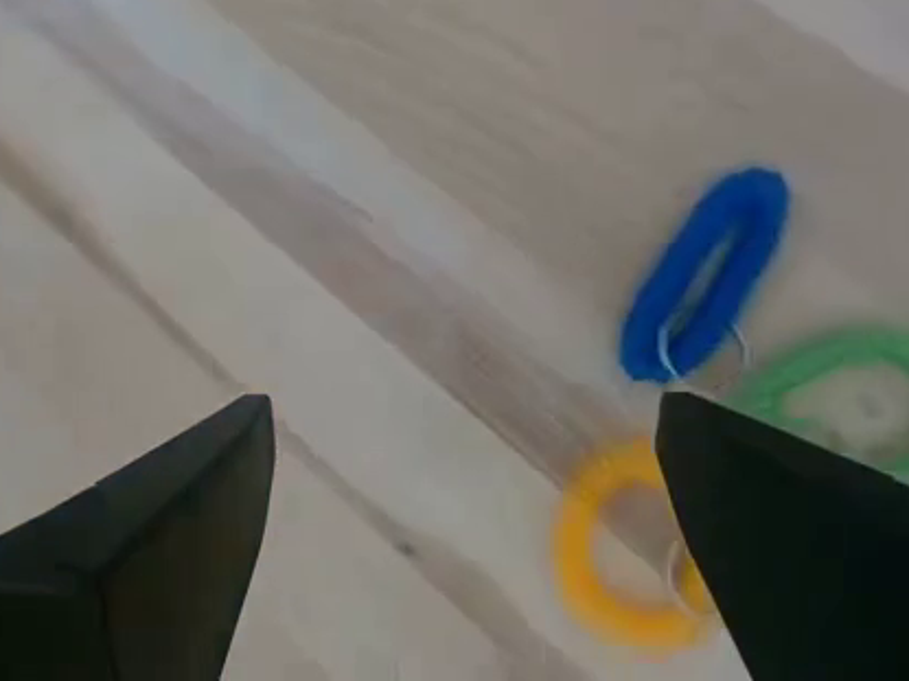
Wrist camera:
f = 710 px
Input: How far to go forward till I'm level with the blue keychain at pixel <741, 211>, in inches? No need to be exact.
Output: ~3 in
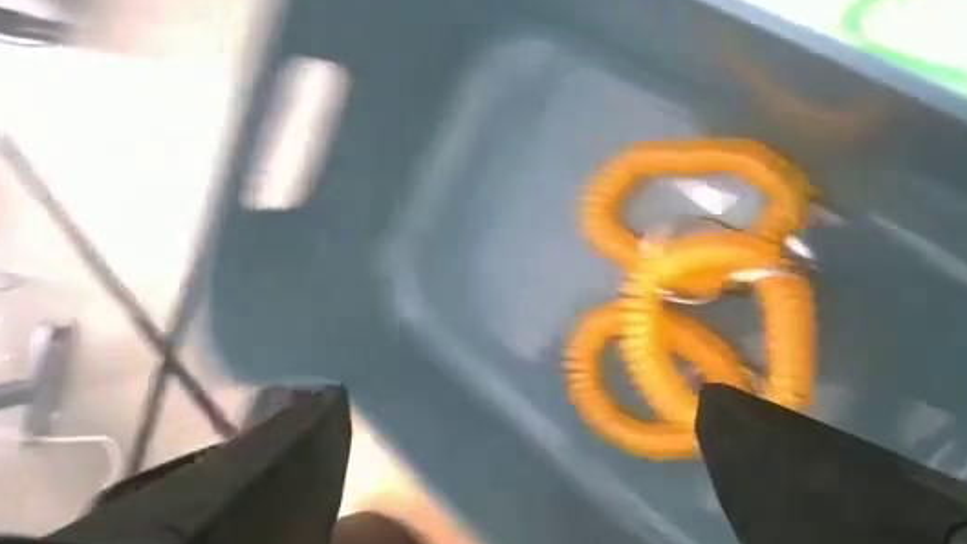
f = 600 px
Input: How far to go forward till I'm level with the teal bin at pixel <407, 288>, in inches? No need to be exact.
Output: ~4 in
